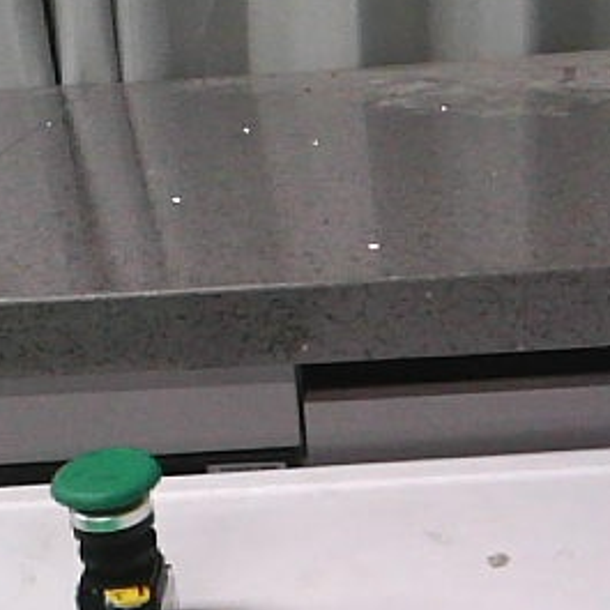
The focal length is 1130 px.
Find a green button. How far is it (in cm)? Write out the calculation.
Pixel: (104, 482)
Edge pixels: (50, 487), (160, 473)
Size in the image = sqrt((160 - 50)^2 + (487 - 473)^2) = 111 px
True size ≈ 3.8 cm
Depth = focal length * true size / size in the image = 1130 * 3.8 / 111 = 38.7 cm
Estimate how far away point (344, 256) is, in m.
0.549
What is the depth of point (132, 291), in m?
0.517
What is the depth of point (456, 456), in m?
0.573
